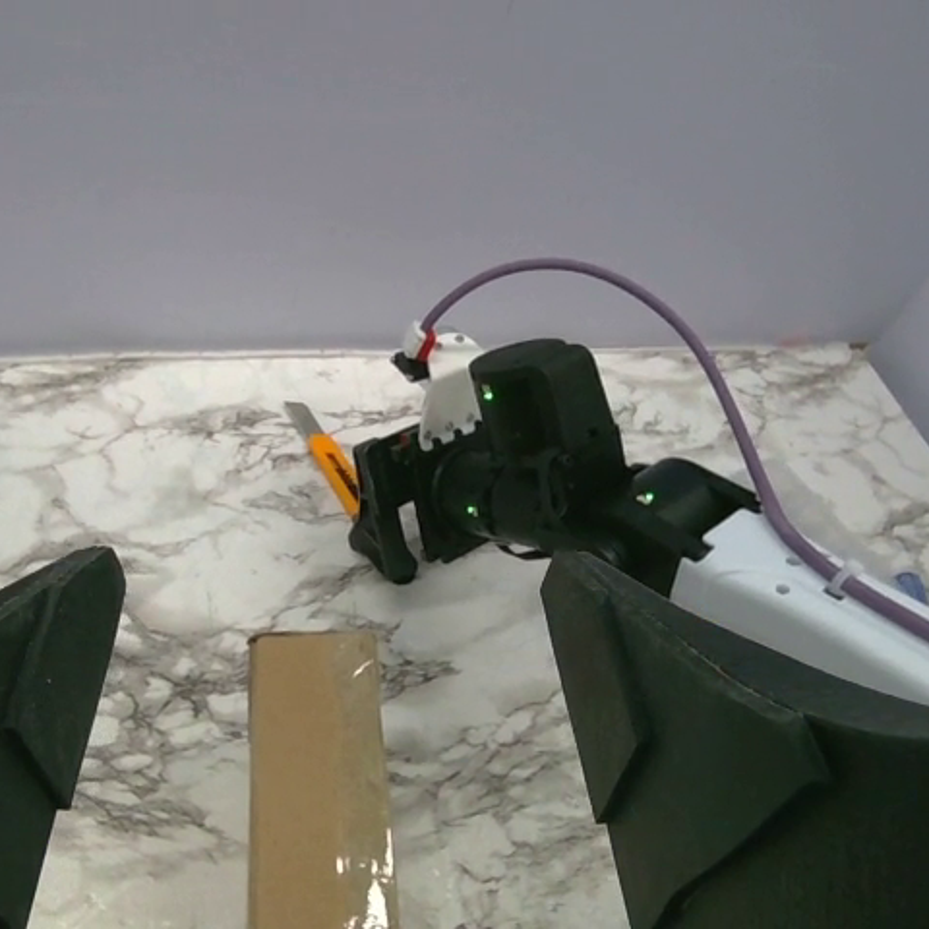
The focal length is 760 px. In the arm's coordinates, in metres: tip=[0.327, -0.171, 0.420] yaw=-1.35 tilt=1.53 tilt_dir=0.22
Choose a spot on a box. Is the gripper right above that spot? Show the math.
Box: pixel (318, 827)
Spot straight below the gripper: (281, 831)
Offset right in the picture ≈ 0.016 m
Offset up in the picture ≈ 0.003 m
Picture right, in the arm's axes = (cos(yaw), sin(yaw)) = (cos(-1.35), sin(-1.35)) = (0.219, -0.976)
Picture up, in the arm's axes = (-sin(yaw), cos(yaw)) = (0.976, 0.219)
Move = offset right × picture right + offset up × picture up = 0.016 × (0.219, -0.976) + 0.003 × (0.976, 0.219) = (0.006, -0.015) m
Goal = tip + move = (0.327, -0.171) + (0.006, -0.015) = (0.333, -0.186) m
Distance to move = √(0.006² + (-0.015)²) = 0.016 m
Lined up (within 0.02 m)? 0.016 < 0.02, so yes
